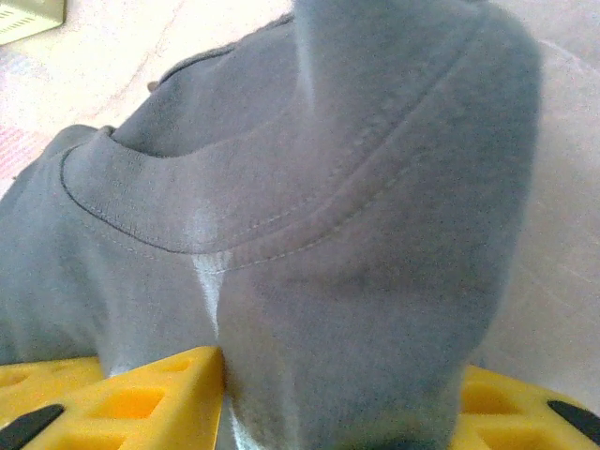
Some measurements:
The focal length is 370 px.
Given the stitched hem near <375, 187> and the point at <144, 255>, the farther one from the lens is the point at <144, 255>.
Of the point at <576, 147> and the point at <550, 407>, the shallower in depth is the point at <550, 407>.
The depth of the point at <350, 232> is 79 millimetres.
The distance from the camera to the point at <484, 256> is 73 millimetres.
The scene depth at the point at <449, 216> is 75 millimetres.
The point at <70, 73> lies at roughly 342 millimetres from the camera.
